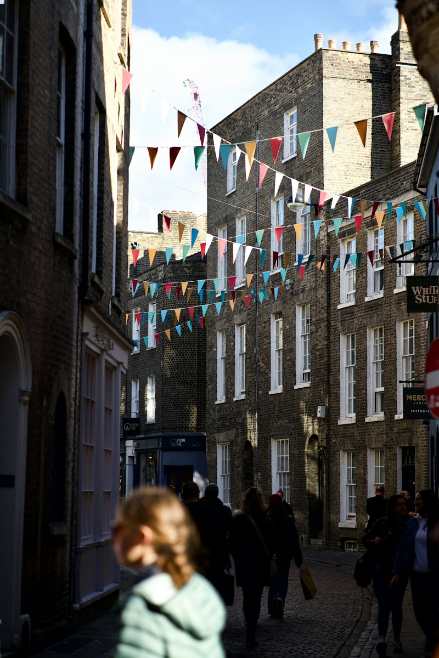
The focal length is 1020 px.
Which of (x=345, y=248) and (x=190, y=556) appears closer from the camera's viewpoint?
(x=190, y=556)

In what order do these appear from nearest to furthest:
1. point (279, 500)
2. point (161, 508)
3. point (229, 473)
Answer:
point (161, 508), point (279, 500), point (229, 473)

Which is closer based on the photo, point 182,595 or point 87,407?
point 182,595

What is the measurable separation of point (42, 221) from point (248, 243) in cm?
2425

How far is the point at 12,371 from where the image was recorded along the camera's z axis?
9.81 meters

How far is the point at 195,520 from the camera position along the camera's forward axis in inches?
410

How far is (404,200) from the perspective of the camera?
1022 inches

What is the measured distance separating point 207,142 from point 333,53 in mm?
6725

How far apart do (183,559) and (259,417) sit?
30254mm

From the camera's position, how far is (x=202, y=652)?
3.30 meters

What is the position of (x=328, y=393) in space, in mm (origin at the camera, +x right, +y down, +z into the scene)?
(3093, 1846, 28984)

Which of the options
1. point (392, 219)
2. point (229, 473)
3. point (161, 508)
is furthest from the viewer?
point (229, 473)

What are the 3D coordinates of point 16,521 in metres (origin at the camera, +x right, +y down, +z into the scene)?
(-1.89, 1.80, 9.51)

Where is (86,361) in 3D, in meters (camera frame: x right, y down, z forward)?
(-1.75, 0.43, 13.52)

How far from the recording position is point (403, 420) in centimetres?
2533

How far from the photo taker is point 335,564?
2325 centimetres

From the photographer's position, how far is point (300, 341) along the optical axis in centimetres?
3092

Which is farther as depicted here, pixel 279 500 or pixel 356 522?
pixel 356 522

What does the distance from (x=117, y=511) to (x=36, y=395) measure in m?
7.16

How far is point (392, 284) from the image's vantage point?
26.0m

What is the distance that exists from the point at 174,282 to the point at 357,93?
42.6 feet

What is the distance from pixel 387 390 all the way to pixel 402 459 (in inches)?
71.2

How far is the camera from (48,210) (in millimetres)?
10797
